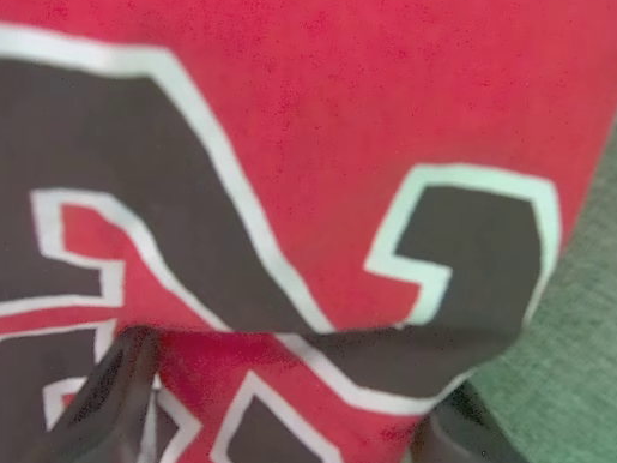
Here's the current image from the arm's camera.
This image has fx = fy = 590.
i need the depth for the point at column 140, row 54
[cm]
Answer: Seen from the camera, the point at column 140, row 54 lies at a depth of 6.0 cm.
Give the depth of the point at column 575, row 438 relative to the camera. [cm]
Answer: The point at column 575, row 438 appears at a camera distance of 8.3 cm.
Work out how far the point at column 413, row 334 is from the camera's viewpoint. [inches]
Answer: The depth of the point at column 413, row 334 is 3.0 in.
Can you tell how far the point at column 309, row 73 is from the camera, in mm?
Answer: The estimated depth of the point at column 309, row 73 from the camera is 61 mm.
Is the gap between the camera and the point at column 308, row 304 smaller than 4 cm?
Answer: No
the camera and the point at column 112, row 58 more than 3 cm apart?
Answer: Yes
